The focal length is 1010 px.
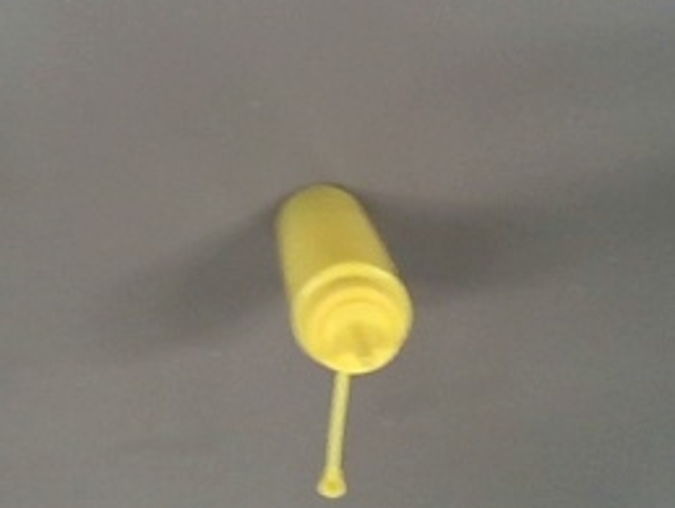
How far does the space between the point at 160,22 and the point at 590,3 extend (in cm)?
22.2

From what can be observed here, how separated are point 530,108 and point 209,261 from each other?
190 millimetres

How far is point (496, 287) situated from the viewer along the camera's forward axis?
0.571 m

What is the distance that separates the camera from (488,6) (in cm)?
51.9

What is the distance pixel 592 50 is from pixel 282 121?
166 mm

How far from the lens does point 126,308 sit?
553 millimetres

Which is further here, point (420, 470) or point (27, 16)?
point (420, 470)

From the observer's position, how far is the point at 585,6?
0.524 metres

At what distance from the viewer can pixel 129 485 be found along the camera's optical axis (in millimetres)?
589

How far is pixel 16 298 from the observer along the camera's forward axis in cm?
54.5

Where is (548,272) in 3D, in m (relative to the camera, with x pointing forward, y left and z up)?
(0.571, -0.115, -0.009)

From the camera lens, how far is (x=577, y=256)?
56.9 cm

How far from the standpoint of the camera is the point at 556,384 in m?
0.594

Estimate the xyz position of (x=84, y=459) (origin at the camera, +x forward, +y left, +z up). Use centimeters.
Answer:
(58.1, 14.6, -11.8)

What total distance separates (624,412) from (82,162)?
340mm

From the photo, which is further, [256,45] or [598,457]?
[598,457]

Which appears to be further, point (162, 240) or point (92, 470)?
point (92, 470)
